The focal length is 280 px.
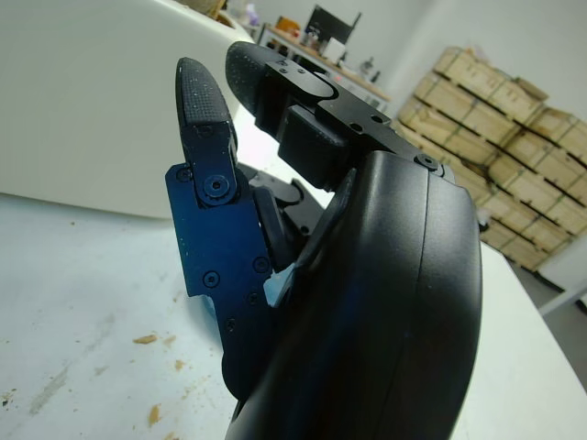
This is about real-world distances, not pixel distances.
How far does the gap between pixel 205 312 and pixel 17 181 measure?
15.3 cm

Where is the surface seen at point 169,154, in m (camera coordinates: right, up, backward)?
(-0.084, 0.045, -0.200)

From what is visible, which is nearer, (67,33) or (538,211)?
(67,33)

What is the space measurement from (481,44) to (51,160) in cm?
339.6

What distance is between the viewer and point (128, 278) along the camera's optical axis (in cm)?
19.3

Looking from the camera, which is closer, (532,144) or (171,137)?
(171,137)

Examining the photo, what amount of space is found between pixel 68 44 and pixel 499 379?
0.48 metres

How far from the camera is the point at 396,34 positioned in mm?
2641

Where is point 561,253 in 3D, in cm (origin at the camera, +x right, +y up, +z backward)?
(268.8, -35.8, -263.3)

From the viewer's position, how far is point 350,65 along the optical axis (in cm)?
280.4

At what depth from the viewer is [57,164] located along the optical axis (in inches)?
7.10

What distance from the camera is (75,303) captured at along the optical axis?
165 millimetres

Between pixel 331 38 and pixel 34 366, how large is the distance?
2.93m

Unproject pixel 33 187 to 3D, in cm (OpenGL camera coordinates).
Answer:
(-17.2, 2.0, -18.6)

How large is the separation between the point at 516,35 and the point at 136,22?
3.46 meters

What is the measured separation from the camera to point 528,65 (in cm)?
245.1

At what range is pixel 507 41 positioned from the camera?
2434 millimetres

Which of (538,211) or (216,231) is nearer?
(216,231)

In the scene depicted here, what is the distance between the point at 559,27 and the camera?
2.29 metres

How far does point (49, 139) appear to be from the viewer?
0.17 m

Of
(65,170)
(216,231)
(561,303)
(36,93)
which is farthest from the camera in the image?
(561,303)

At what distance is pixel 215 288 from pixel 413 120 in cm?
299.2

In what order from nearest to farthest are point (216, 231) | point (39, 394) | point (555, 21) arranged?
point (216, 231)
point (39, 394)
point (555, 21)
